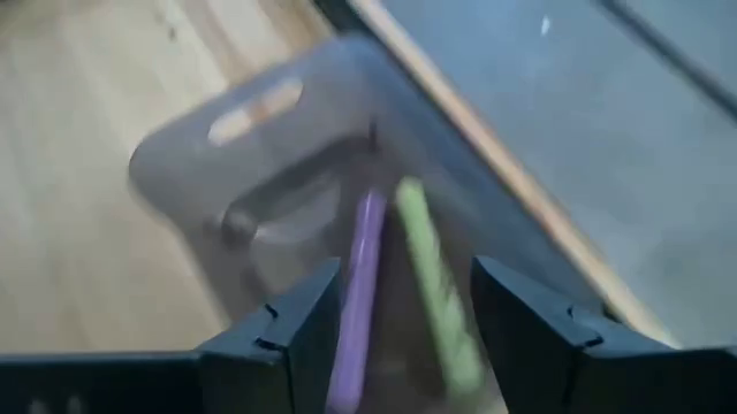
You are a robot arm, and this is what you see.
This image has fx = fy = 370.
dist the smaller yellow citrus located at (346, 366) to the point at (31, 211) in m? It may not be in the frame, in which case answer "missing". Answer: missing
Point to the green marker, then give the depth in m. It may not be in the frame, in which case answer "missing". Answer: (435, 276), 0.210 meters
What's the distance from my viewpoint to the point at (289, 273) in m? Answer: 0.229 meters
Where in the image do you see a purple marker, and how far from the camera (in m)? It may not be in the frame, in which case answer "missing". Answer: (359, 276), 0.210 meters
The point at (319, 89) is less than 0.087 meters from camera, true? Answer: No
